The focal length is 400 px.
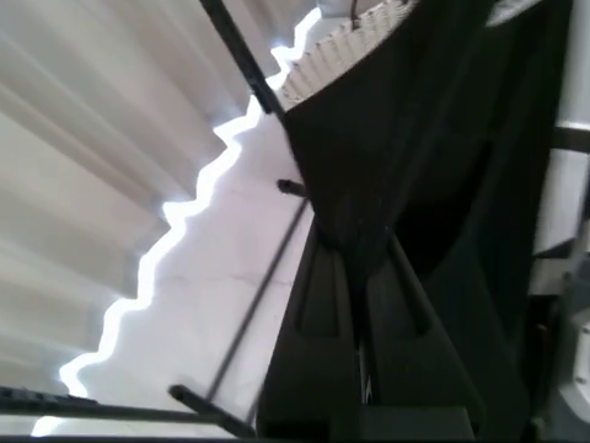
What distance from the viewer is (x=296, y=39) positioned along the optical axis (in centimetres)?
164.9

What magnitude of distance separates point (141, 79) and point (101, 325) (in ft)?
2.587

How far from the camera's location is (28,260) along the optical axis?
41.64 inches

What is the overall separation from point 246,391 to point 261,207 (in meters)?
0.592

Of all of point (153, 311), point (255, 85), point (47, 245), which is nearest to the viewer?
point (255, 85)

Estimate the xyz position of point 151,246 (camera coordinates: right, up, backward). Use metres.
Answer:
(-0.498, -0.088, -1.418)

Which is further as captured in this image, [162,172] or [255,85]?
[162,172]

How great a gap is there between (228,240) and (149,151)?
1.235ft

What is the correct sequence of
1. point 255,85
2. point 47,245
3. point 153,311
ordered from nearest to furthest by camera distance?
1. point 255,85
2. point 47,245
3. point 153,311

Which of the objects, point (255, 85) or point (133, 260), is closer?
point (255, 85)

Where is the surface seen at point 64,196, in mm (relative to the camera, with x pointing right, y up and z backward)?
(-609, 66, -1081)

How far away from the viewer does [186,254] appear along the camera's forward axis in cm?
139.7

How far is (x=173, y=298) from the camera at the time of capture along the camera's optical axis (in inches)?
52.53

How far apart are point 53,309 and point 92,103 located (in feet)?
1.945

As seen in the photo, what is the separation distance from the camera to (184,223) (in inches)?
57.20

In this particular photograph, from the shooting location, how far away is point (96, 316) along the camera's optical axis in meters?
1.310

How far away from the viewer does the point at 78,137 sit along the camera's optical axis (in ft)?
3.478

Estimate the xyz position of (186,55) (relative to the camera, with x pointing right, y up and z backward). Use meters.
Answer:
(-0.330, 0.503, -1.234)

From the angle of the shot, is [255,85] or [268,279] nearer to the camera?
[255,85]

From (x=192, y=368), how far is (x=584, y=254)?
1.051m

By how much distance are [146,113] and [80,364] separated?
2.694 feet

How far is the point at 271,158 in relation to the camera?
147.5cm

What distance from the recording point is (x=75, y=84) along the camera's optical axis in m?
0.986
